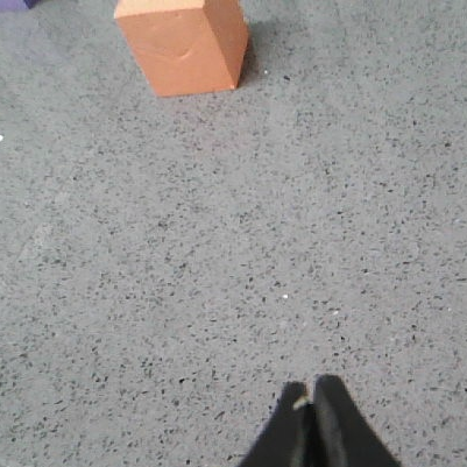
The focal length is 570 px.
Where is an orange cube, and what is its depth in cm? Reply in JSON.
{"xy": [188, 43], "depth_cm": 36.5}
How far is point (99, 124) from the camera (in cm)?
40.3
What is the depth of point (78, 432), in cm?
27.0
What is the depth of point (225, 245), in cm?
31.6
